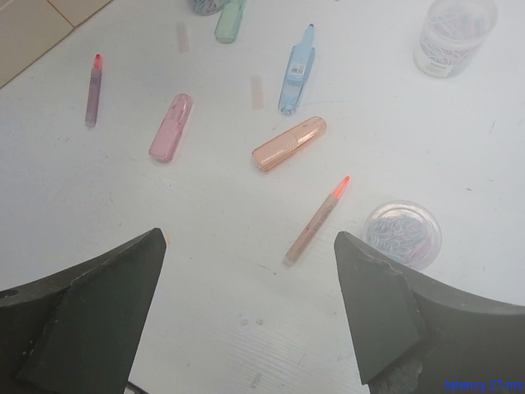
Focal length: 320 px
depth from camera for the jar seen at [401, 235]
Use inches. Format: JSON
{"result_in": 10.0}
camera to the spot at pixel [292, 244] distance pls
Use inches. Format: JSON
{"result_in": 12.5}
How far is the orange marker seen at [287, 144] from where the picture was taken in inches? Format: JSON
{"result_in": 13.2}
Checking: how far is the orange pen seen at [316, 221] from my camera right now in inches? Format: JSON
{"result_in": 12.4}
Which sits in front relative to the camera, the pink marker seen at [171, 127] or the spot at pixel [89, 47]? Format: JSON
{"result": "pink marker seen at [171, 127]"}
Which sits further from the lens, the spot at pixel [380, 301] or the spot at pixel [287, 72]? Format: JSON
{"result": "spot at pixel [287, 72]"}
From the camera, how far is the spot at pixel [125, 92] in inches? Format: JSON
{"result_in": 16.1}
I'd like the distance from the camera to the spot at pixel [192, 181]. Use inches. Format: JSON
{"result_in": 14.1}
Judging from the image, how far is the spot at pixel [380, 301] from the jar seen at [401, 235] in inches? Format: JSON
{"result_in": 7.0}
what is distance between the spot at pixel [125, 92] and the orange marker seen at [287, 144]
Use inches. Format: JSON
{"result_in": 9.0}
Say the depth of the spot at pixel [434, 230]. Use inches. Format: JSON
{"result_in": 9.7}
